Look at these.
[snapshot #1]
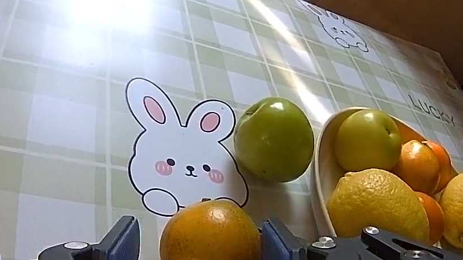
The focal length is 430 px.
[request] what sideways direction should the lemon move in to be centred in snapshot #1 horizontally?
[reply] Left
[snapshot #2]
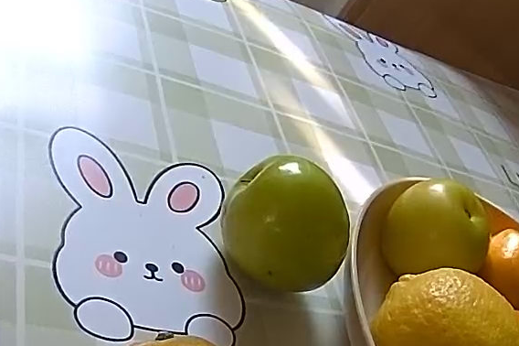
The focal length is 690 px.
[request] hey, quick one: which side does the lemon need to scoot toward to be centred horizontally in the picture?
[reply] Left
